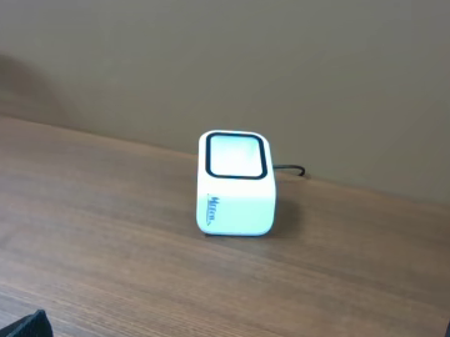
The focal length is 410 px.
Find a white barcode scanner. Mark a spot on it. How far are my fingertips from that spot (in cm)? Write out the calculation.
Where the fingertips would meet: pixel (246, 336), depth ≈ 9.5 cm
White barcode scanner: pixel (235, 206), depth ≈ 45.6 cm
Forward = object depth − fingertip depth = 45.6 − 9.5 = 36.1 cm
Right of the fingertips ≈ -1.3 cm
Down from the fingertips ≈ -1.3 cm
Total distance = √(forward² + right² + down²) = √(36.1² + (-1.3)² + (-1.3)²) = 36.1 cm
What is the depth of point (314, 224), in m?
0.512
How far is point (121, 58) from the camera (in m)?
0.657
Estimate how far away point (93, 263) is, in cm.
40.3
